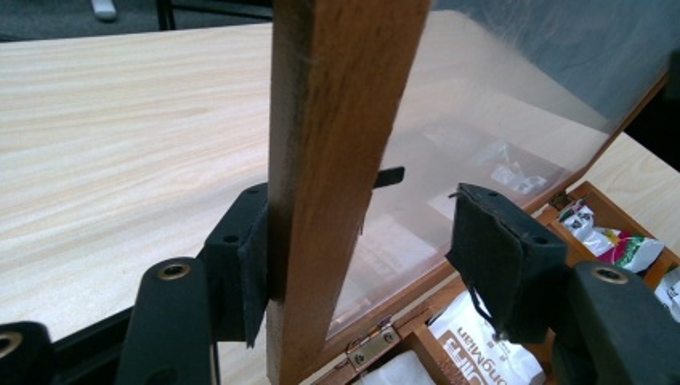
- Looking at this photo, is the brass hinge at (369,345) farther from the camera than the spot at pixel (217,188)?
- no
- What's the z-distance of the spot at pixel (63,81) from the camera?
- 25.6 centimeters
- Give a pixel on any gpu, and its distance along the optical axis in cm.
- no gpu in view
